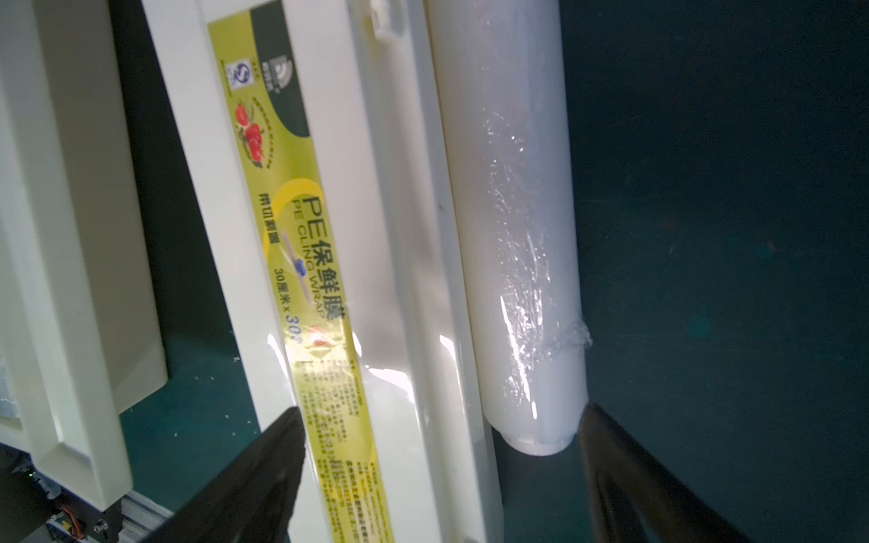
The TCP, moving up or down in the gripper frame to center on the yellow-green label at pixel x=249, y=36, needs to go 10.4 cm up.
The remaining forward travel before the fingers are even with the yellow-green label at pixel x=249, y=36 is 5.8 cm.
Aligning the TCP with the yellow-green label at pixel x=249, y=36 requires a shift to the left.
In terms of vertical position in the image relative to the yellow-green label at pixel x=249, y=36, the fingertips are further down.
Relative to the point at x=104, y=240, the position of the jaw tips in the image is lower.
